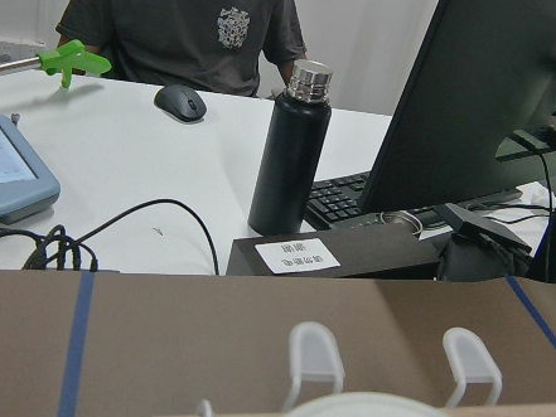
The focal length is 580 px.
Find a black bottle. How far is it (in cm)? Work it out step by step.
Location: (301, 112)
Edge pixels: (266, 143), (319, 155)
Span in pixels = sqrt((319 - 266)^2 + (155 - 143)^2) = 54 px
True span: about 6.6 cm
Distance from the camera = focal length * true span / span in pixels = 580 * 6.6 / 54 = 70.9 cm
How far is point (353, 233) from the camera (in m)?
0.675
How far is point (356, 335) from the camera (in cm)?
46.6
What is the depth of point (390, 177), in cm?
57.4
